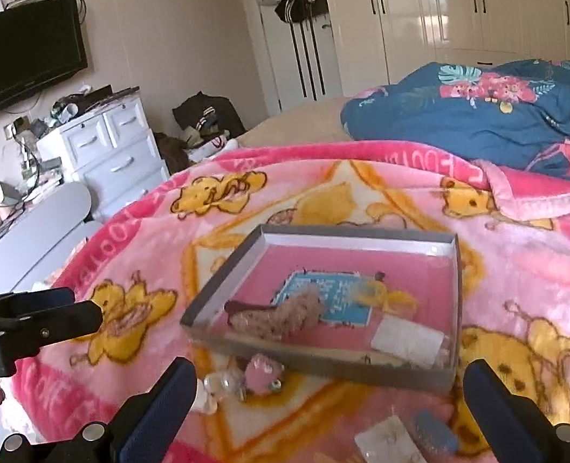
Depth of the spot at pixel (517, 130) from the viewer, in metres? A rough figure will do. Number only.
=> 0.53
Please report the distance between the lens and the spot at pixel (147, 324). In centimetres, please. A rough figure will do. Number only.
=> 44
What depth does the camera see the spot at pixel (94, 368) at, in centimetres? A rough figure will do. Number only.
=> 39
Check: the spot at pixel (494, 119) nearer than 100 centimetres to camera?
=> Yep
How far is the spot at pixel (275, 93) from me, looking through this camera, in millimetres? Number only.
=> 3493
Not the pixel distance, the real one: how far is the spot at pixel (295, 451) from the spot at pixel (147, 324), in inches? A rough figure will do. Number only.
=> 11
